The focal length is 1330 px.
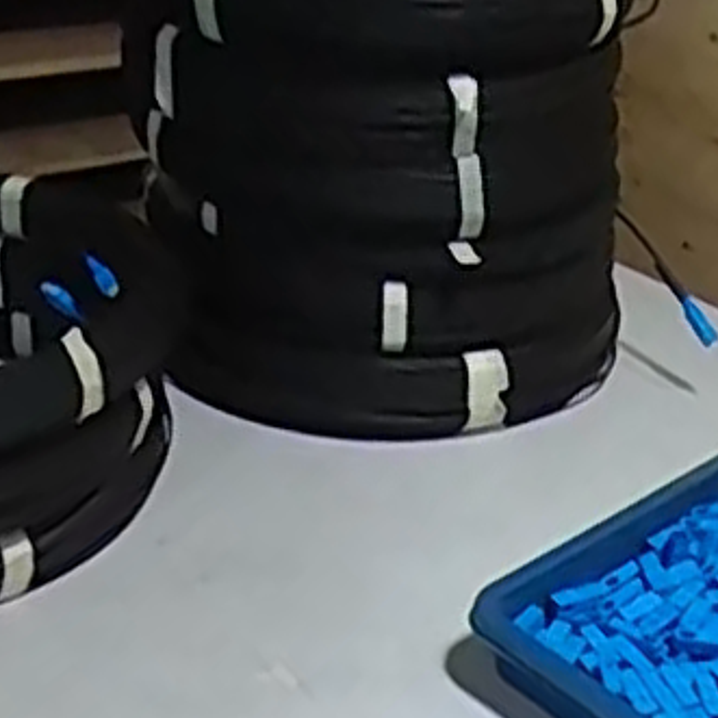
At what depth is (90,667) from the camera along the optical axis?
577mm

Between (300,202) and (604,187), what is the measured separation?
0.602ft

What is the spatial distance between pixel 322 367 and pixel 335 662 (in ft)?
0.625

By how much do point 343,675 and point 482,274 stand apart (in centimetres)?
24.2

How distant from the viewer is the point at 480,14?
66.0cm

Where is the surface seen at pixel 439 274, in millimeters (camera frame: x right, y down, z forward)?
(44, -47, 732)

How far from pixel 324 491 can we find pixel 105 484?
0.119 m

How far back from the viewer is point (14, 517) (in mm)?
593

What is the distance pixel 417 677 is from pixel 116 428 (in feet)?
0.580

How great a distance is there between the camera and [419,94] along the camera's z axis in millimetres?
687

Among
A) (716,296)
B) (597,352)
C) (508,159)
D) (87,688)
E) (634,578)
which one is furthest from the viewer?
(716,296)

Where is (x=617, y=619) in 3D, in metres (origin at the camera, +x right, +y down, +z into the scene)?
(0.118, 0.119, 0.610)

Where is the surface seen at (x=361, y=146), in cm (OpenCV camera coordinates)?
(0.1, -11.4, 71.1)

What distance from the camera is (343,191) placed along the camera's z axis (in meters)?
0.721

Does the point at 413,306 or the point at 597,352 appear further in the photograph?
the point at 597,352

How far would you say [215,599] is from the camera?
62.2 cm

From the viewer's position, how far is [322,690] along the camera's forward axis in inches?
23.12

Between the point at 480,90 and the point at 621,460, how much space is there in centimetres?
23.9

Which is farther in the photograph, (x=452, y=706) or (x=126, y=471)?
(x=126, y=471)

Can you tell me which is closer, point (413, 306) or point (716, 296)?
point (413, 306)

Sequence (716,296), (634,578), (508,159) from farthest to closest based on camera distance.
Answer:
(716,296) > (508,159) > (634,578)

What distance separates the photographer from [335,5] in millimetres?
677

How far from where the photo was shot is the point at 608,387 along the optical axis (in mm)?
830
